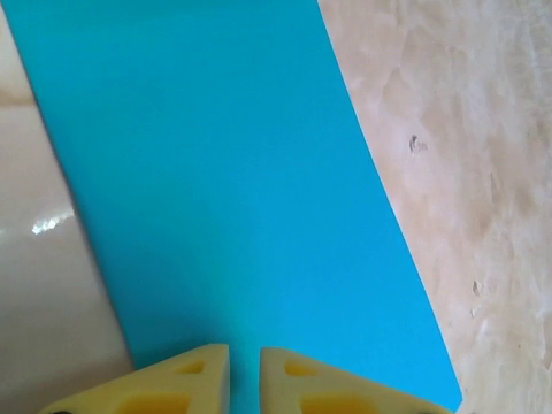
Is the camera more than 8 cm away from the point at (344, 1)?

yes

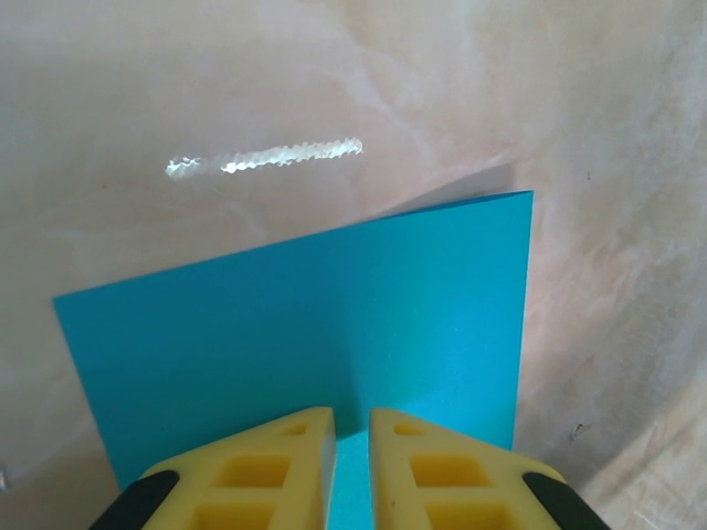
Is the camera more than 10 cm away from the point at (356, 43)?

no

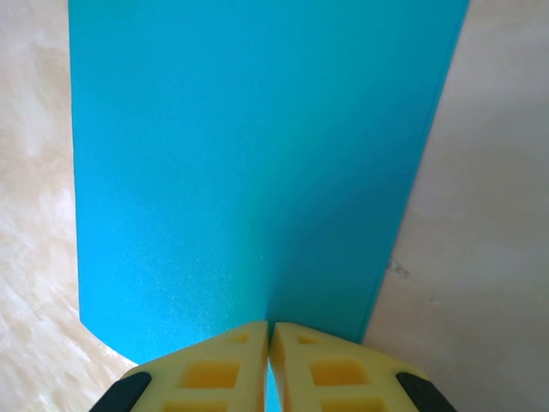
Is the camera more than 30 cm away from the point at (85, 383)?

no

